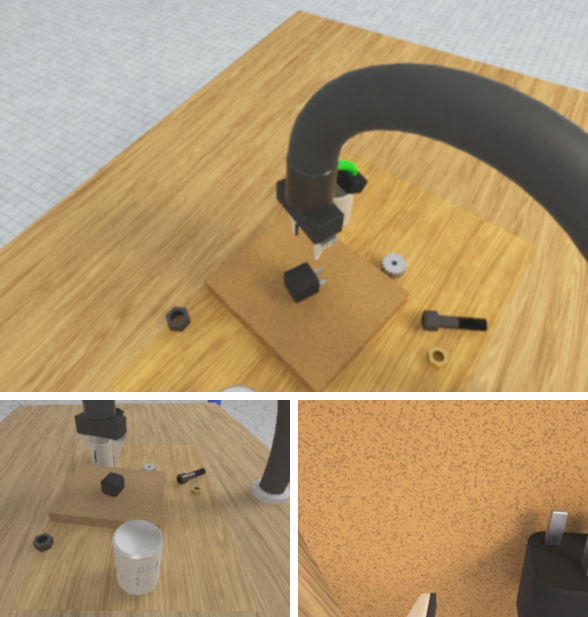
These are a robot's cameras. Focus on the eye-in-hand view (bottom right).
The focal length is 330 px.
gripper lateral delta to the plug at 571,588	2 centimeters to the right
